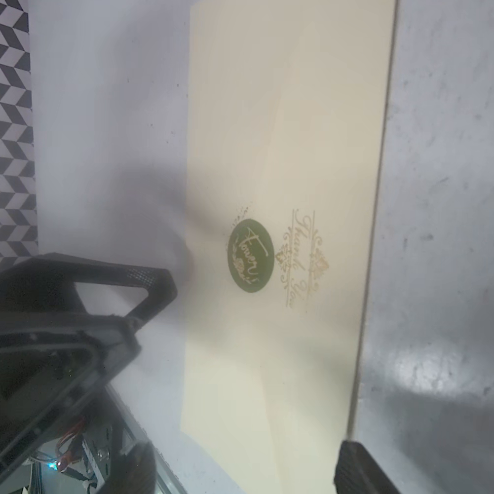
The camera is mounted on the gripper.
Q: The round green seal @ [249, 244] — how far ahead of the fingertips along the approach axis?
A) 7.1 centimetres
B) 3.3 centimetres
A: A
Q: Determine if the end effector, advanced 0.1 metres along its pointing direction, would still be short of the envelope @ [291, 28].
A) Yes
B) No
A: B
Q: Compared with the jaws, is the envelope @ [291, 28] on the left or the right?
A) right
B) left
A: A
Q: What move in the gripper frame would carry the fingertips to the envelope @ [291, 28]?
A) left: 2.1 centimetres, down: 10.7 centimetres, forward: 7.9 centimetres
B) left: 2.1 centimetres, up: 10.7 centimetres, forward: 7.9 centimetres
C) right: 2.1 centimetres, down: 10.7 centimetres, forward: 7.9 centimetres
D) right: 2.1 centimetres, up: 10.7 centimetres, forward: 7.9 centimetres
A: D
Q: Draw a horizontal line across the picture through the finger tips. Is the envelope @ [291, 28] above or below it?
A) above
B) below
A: A
